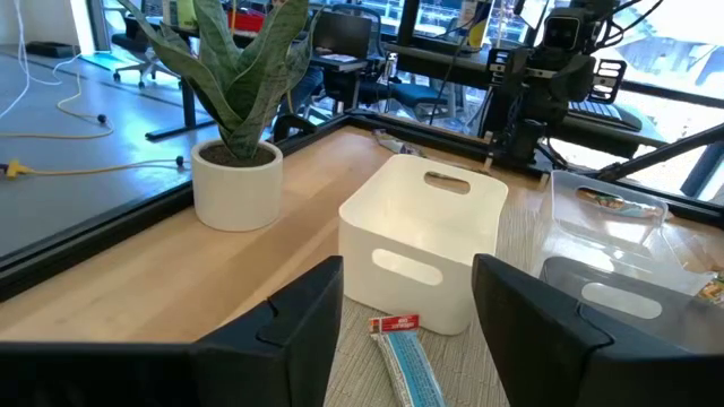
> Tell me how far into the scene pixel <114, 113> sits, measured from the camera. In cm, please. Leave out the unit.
297.1
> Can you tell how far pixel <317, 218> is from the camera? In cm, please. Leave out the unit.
44.7
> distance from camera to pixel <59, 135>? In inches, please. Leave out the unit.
96.1
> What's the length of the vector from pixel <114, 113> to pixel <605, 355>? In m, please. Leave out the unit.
3.675
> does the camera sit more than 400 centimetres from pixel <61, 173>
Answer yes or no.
no
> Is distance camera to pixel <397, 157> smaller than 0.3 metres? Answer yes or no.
no
